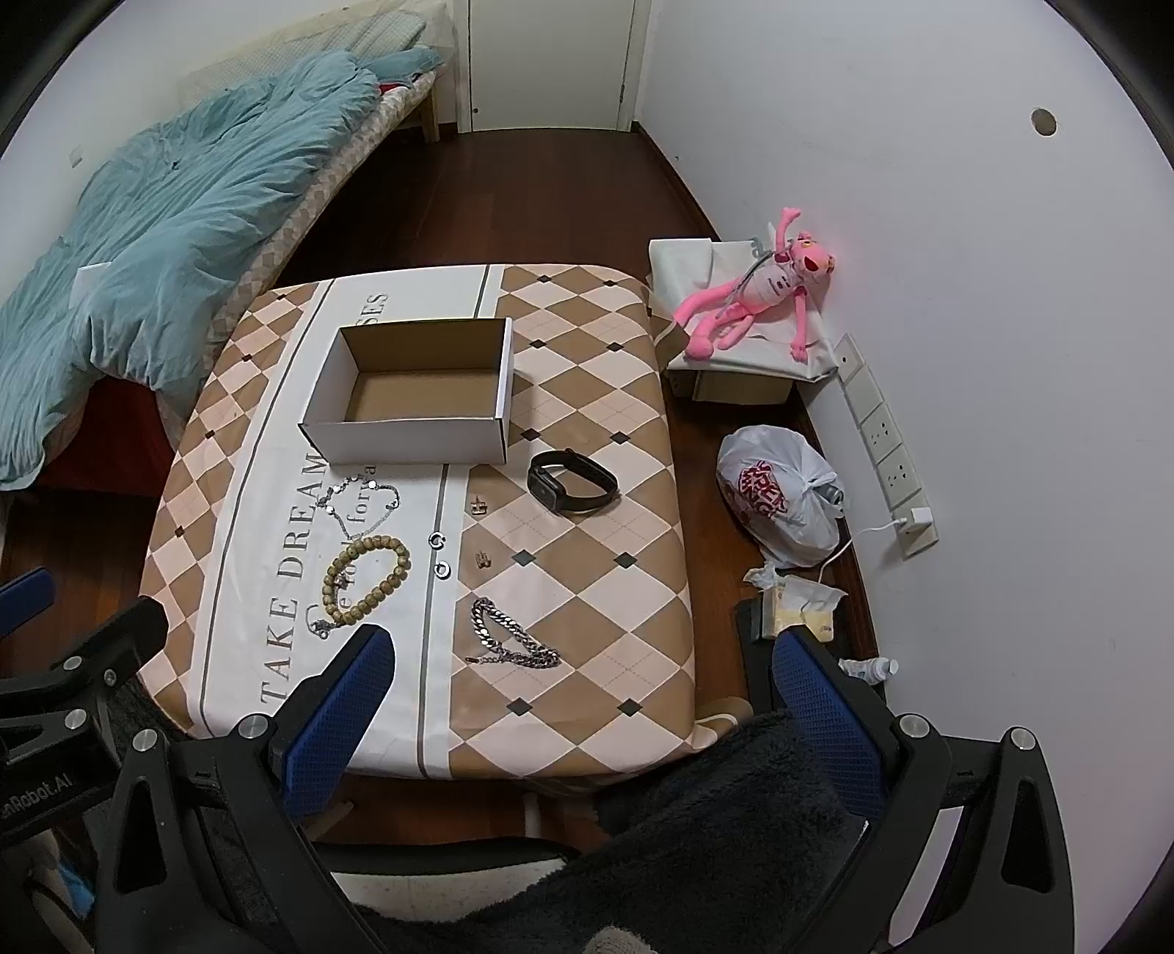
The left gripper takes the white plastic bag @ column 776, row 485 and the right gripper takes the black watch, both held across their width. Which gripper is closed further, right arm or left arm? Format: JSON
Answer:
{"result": "right arm"}
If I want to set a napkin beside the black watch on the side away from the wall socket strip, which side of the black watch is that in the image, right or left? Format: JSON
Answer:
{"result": "left"}
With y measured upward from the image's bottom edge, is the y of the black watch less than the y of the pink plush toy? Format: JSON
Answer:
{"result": "yes"}
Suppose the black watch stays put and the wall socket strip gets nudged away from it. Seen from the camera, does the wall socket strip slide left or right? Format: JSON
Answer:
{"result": "right"}
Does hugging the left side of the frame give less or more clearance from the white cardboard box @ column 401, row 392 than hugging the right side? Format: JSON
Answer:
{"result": "less"}
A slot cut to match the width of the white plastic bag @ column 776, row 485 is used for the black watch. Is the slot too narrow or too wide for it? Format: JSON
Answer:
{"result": "too wide"}
